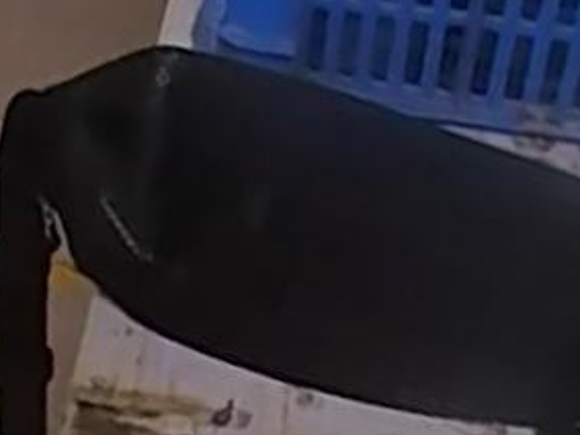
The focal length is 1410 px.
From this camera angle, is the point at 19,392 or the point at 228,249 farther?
the point at 19,392

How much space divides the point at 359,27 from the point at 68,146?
0.19 metres

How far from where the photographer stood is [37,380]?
0.65 meters

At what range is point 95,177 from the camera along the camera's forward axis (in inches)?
22.46

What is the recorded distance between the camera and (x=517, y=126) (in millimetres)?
712

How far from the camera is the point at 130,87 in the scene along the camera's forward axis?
562 mm

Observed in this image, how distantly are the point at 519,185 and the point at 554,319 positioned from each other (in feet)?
0.23

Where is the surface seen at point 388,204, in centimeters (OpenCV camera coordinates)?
(3.8, -0.5, 56.1)

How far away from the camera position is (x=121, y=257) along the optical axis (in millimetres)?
578

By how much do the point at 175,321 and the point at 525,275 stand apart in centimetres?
14.3

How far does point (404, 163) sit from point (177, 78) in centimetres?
9.8

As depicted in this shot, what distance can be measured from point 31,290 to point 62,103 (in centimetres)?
9.8

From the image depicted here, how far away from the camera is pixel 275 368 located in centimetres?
57.9

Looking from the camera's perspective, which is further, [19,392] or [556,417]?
[19,392]

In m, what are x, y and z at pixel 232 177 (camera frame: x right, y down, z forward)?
(-0.022, -0.016, 0.551)

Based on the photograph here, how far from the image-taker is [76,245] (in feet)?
1.91

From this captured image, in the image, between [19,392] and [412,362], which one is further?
[19,392]

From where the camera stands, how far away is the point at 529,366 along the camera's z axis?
0.55 meters

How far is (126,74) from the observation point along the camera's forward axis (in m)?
0.57

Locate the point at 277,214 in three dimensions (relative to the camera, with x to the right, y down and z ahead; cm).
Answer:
(-0.5, -0.1, 55.0)

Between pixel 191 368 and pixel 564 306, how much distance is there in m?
0.15
